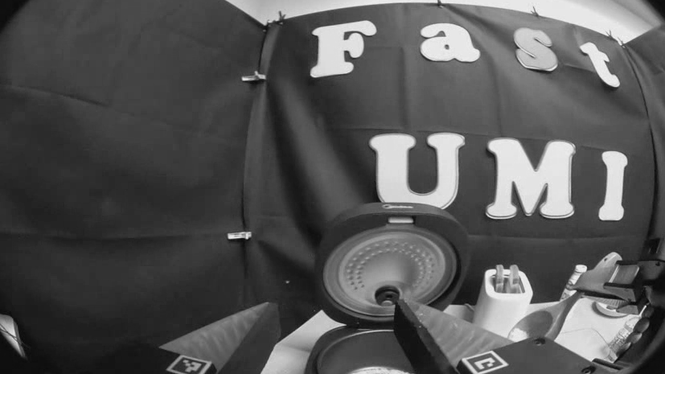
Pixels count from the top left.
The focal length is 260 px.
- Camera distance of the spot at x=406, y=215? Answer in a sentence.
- Its depth is about 0.325 m.
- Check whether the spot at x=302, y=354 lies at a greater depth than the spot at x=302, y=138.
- no
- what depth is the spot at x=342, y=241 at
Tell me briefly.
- 0.349 m or so.
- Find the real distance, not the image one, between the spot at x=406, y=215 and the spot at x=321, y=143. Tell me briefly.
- Roughly 0.712 m.
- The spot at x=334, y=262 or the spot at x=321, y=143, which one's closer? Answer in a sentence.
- The spot at x=334, y=262 is closest.
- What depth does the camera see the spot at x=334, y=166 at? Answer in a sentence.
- It's about 0.967 m away.
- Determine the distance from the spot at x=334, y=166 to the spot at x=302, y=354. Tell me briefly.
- About 0.726 m.
